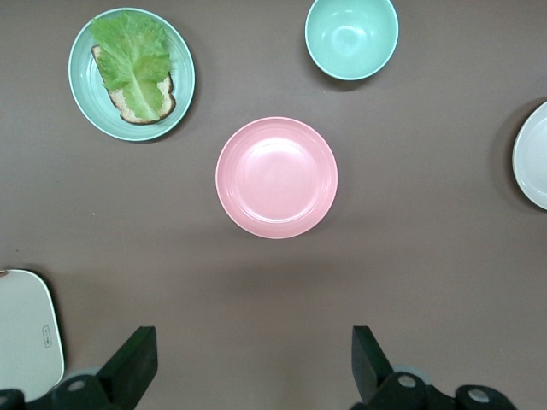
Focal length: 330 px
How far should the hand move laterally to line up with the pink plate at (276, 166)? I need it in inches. right: 0.4
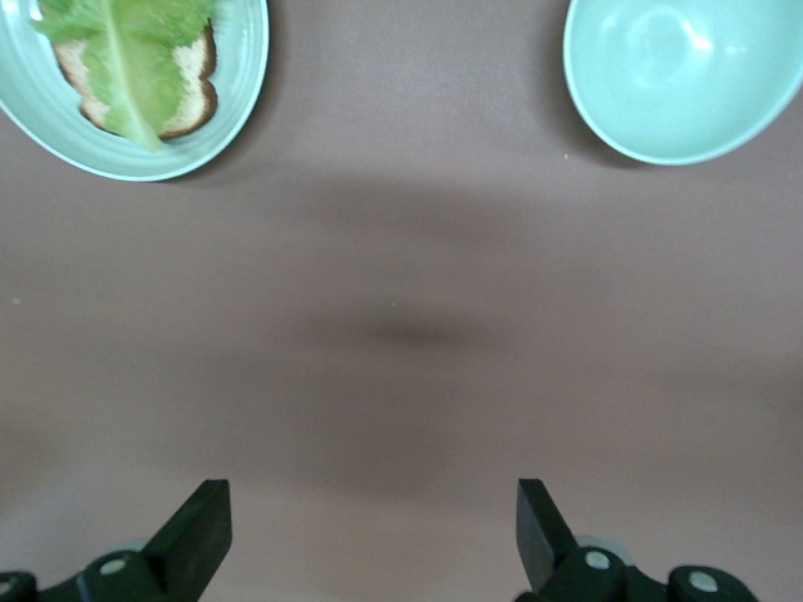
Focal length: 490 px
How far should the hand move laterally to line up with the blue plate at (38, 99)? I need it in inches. left: 9.4
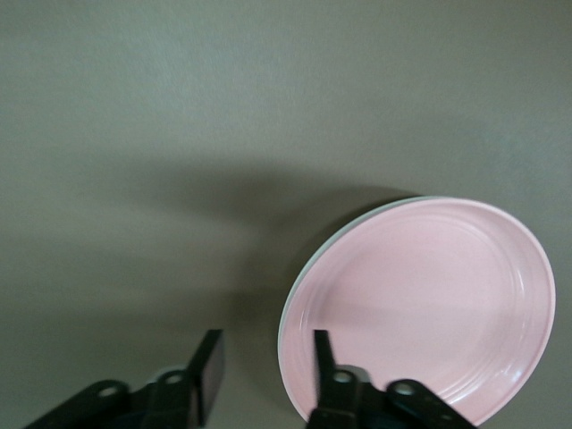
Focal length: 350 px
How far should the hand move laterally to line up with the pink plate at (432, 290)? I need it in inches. right: 4.4
